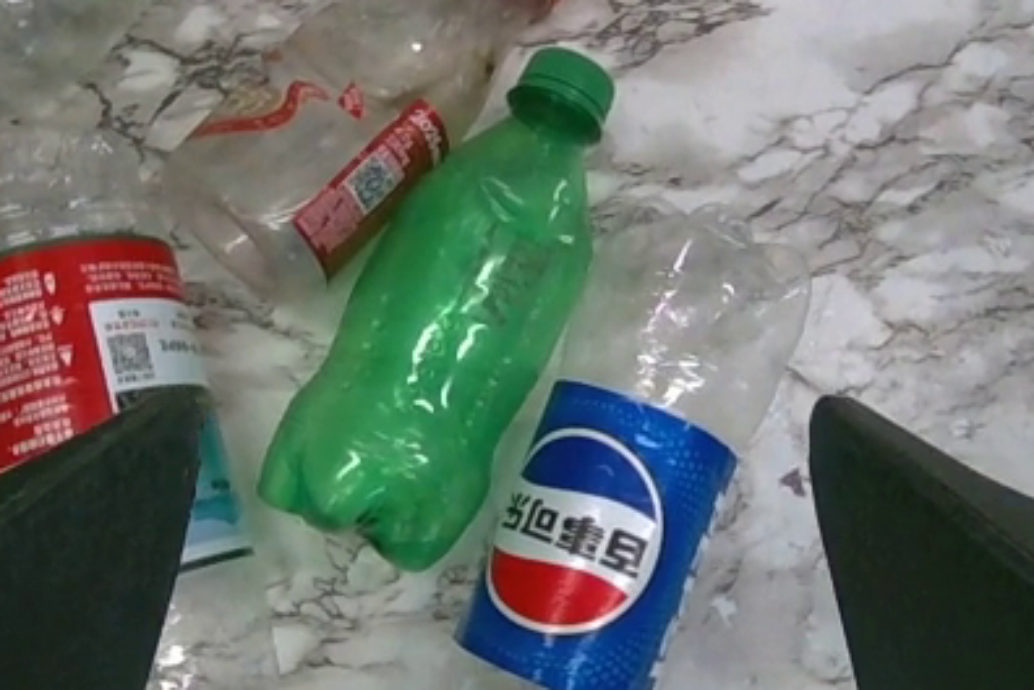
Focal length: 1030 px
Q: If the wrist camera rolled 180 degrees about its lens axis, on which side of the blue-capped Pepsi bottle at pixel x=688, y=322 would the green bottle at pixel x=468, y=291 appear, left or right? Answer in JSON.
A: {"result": "right"}
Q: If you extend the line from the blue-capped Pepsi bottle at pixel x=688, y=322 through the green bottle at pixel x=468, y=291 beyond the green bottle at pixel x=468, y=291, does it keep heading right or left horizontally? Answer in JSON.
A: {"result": "left"}
